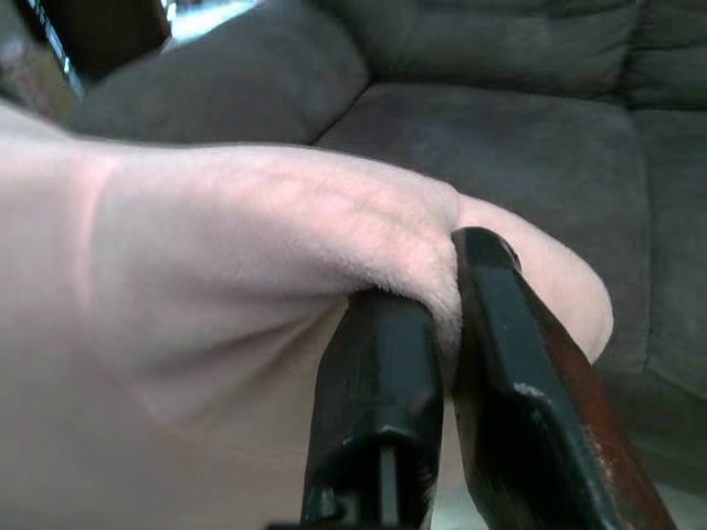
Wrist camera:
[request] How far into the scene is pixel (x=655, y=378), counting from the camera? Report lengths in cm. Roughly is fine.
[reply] It's roughly 47 cm from the lens.
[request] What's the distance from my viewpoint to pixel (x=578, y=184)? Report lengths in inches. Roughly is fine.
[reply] 22 in or so.
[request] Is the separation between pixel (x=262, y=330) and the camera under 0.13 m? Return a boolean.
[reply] true
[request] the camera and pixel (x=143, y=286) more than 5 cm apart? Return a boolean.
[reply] true
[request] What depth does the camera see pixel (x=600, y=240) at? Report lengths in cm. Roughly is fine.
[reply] Depth: 52 cm.
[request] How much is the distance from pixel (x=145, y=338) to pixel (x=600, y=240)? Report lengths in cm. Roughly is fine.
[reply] The distance is about 54 cm.
